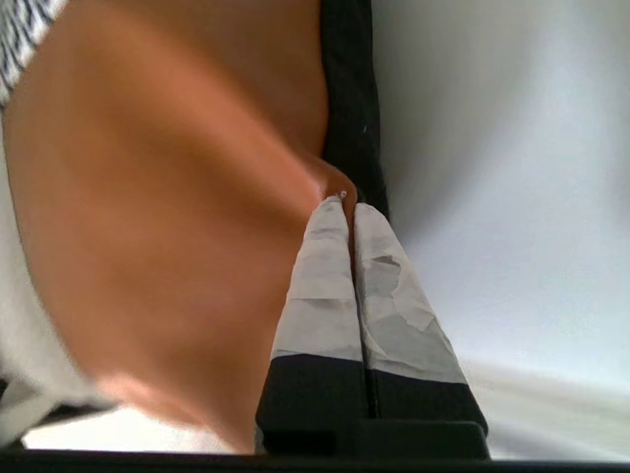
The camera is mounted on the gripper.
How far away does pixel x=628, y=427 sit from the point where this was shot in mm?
147 mm
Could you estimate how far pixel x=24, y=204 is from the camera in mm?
215 mm
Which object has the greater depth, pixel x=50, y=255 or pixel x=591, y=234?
Pixel x=50, y=255
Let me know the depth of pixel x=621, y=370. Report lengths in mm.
146 mm
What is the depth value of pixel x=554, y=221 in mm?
153 mm
